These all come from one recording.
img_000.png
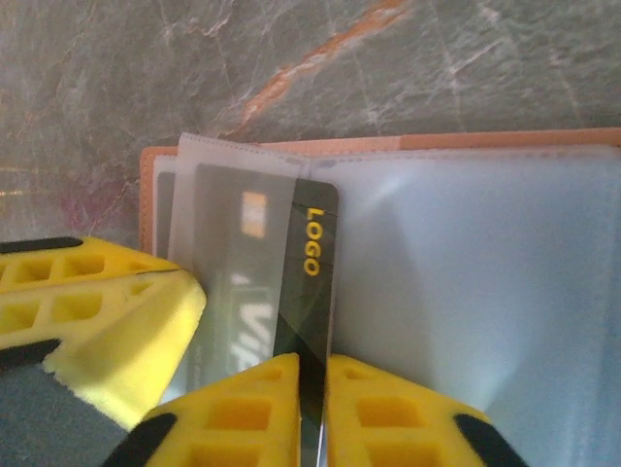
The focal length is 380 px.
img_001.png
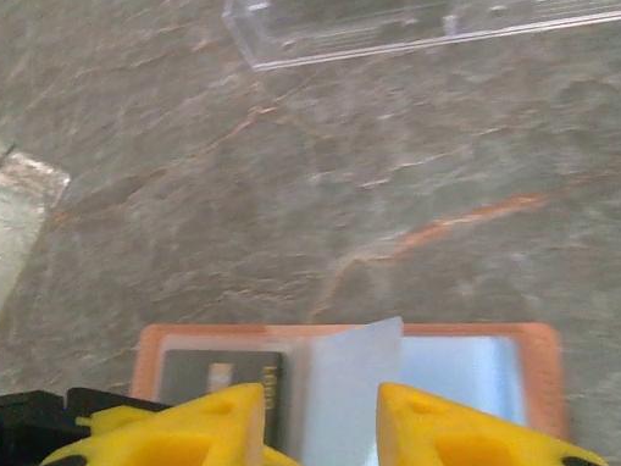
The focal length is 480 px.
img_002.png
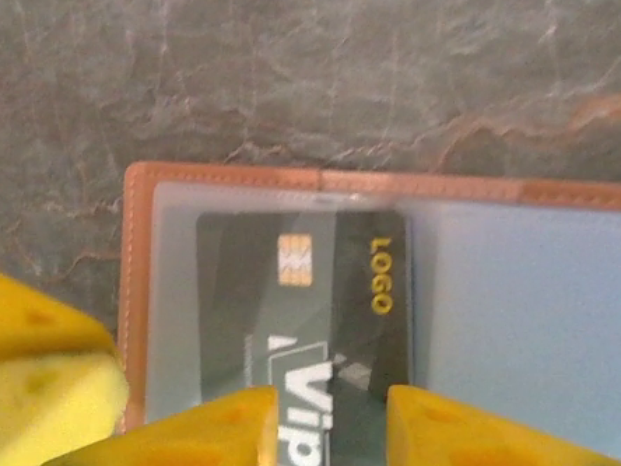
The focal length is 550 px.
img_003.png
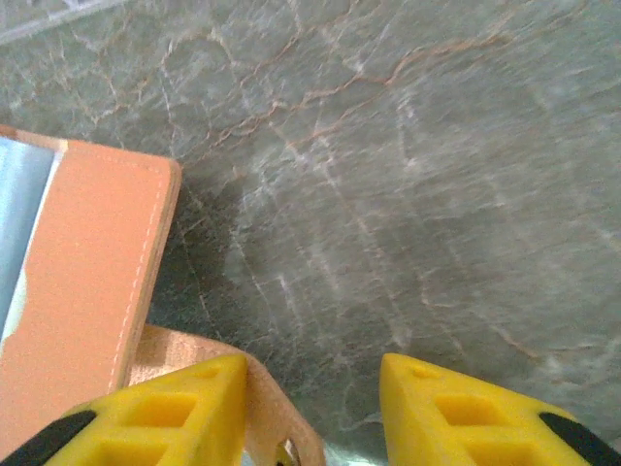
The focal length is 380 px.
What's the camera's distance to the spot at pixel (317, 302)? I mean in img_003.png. About 10.6 centimeters.
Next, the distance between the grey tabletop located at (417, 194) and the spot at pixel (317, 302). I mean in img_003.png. About 4.0 centimeters.
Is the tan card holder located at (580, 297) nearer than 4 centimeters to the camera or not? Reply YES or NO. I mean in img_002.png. NO.
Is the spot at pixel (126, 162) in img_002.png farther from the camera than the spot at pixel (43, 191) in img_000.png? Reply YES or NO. NO.
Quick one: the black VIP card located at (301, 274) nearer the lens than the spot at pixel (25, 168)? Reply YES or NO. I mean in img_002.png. YES.
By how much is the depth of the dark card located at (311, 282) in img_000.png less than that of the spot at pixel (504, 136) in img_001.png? 8.4 centimeters.
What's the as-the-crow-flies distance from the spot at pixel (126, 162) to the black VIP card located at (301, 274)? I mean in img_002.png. About 6.6 centimeters.
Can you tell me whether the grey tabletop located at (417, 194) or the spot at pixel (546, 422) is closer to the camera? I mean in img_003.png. The spot at pixel (546, 422).
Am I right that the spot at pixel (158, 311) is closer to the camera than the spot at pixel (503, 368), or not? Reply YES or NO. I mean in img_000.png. NO.
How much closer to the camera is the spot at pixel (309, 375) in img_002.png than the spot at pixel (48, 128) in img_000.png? 8.1 centimeters.
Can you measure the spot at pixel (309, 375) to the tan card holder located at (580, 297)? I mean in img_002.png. About 5.9 centimeters.
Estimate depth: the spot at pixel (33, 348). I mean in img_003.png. About 10.7 centimeters.
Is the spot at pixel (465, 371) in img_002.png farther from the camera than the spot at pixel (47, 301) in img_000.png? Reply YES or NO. YES.
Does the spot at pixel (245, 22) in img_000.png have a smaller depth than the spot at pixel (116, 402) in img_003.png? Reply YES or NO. NO.
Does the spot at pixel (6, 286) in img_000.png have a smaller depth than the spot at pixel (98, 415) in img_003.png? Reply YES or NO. NO.
